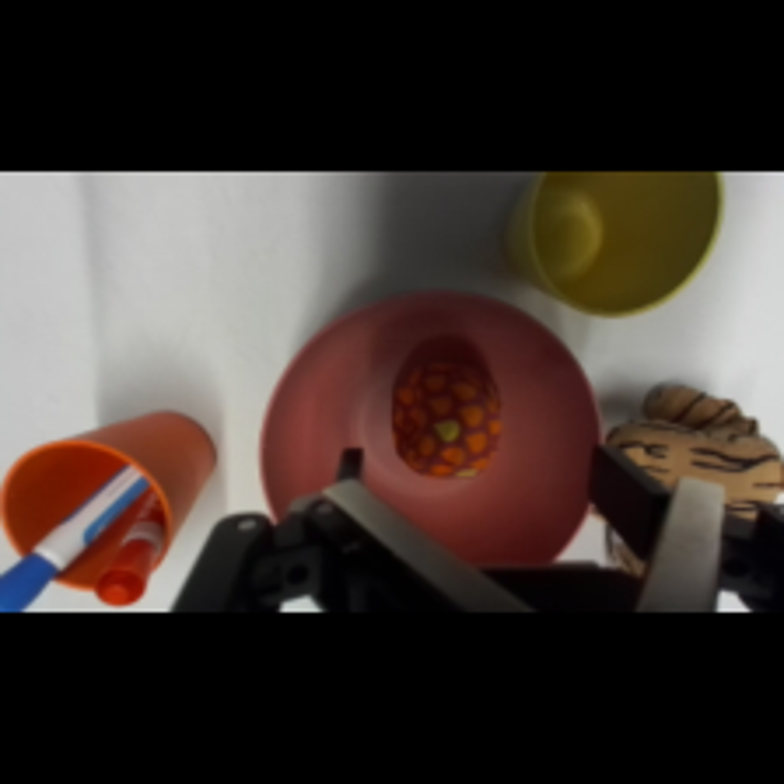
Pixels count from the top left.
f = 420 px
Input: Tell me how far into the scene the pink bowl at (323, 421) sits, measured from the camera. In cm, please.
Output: About 25.2 centimeters from the camera.
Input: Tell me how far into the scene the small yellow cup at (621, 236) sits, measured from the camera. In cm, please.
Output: About 22.8 centimeters from the camera.
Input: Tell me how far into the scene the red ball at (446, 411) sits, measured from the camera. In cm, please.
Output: About 22.2 centimeters from the camera.
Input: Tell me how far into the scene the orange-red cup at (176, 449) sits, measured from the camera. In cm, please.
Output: About 22.8 centimeters from the camera.
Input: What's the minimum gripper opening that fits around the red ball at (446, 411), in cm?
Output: Around 5.7 centimeters, I'd say.
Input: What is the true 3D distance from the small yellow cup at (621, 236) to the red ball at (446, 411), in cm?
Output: Looks like 13.4 centimeters.
